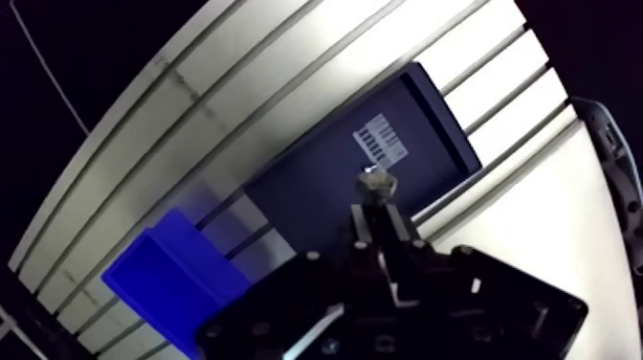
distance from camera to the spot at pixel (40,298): 48.0 centimetres.
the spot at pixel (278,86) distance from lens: 35.4 centimetres.
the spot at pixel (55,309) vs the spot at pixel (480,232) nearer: The spot at pixel (480,232).
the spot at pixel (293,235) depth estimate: 38.5 centimetres.
